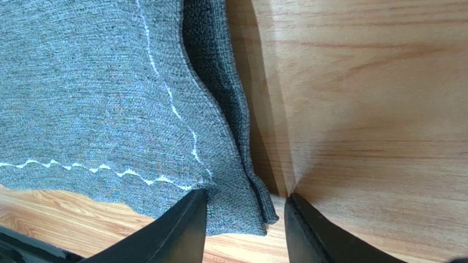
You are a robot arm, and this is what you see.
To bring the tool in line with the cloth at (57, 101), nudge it left.
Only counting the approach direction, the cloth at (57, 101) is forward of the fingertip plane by 2.0 inches.
